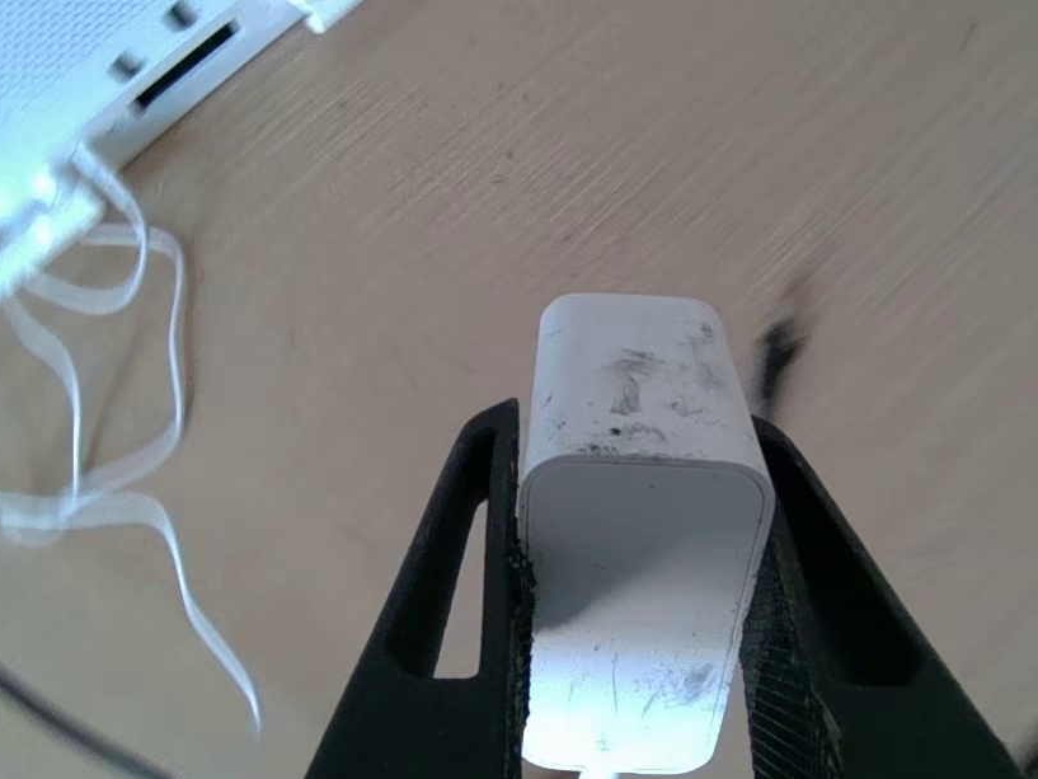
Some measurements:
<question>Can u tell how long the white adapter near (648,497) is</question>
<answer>7.0 cm.</answer>
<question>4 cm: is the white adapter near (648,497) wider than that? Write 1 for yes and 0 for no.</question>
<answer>0</answer>
